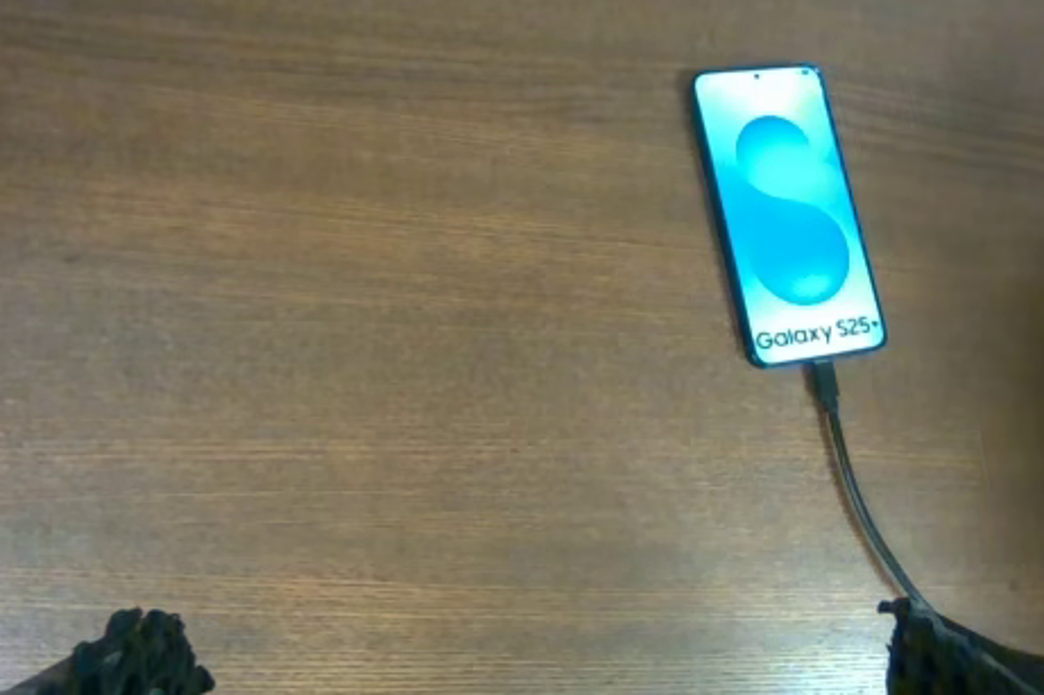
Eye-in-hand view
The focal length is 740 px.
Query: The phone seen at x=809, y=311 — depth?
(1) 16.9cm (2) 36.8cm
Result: 2
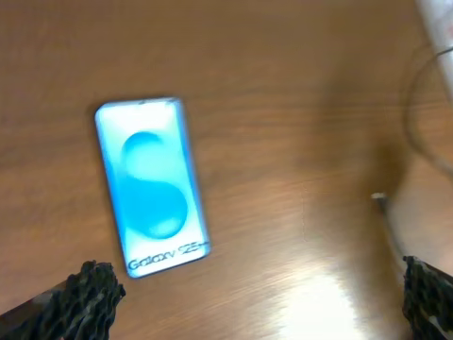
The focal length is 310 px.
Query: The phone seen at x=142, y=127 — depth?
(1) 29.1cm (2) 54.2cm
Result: 1
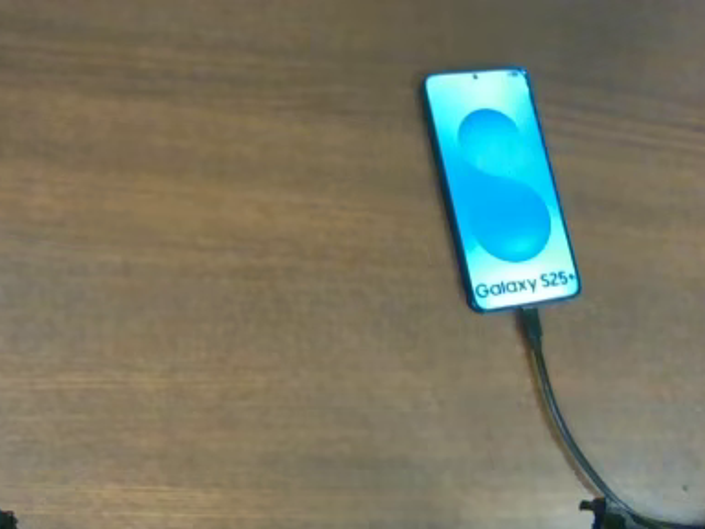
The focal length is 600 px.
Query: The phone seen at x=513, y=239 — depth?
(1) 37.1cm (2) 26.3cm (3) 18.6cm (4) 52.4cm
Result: 1
